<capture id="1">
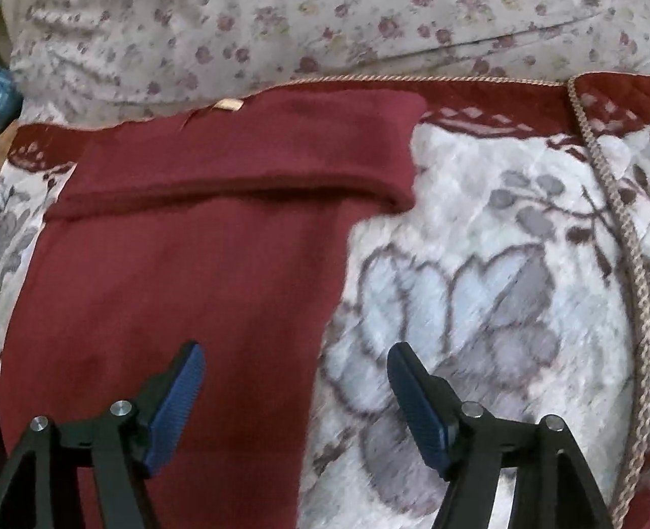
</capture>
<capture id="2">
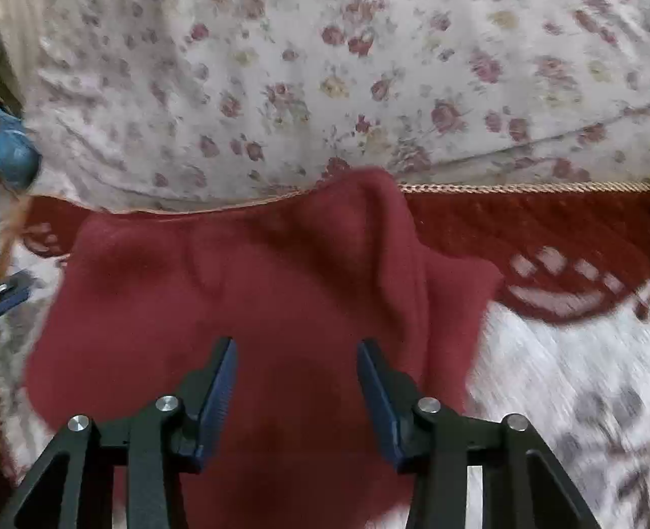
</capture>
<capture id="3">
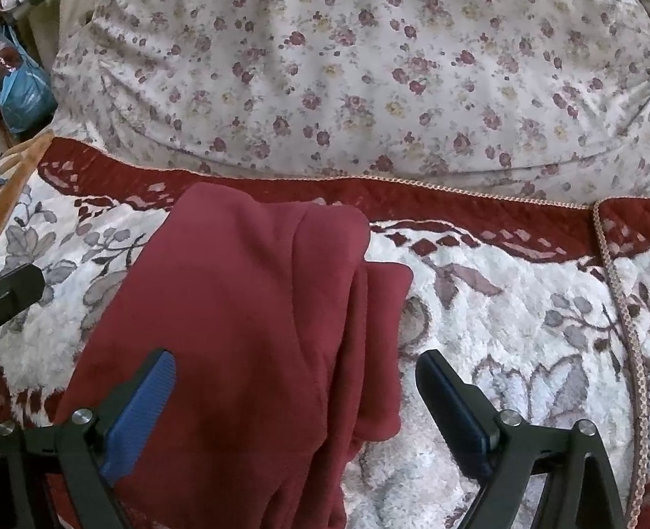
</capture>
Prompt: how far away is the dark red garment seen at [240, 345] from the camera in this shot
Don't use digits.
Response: one hundred fifty-seven millimetres

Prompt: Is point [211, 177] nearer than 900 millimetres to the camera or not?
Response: yes

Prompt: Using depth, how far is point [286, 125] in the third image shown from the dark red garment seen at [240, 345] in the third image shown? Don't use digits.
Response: three hundred sixty millimetres

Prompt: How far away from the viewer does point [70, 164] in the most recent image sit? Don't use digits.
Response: four hundred twenty-nine millimetres

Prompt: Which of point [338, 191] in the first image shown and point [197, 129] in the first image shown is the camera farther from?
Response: point [197, 129] in the first image shown

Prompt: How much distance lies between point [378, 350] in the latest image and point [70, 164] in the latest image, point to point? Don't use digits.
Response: six hundred thirty millimetres

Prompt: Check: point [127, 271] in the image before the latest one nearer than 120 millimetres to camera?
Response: no

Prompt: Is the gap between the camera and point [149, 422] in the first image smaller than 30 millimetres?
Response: no

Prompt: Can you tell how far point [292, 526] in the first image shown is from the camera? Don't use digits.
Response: one hundred seven millimetres

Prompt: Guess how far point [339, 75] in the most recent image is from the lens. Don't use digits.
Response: three hundred eighty-three millimetres

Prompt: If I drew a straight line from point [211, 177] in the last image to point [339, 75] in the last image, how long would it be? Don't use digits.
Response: two hundred fifty-nine millimetres

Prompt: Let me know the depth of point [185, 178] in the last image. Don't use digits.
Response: four hundred sixty-two millimetres

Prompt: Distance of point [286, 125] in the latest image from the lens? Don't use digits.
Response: four hundred twenty-one millimetres

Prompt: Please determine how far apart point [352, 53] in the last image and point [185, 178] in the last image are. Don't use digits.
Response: three hundred twenty-nine millimetres

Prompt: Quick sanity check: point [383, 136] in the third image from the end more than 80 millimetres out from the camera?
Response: yes

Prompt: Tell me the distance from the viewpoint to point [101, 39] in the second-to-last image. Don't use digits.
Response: three hundred five millimetres

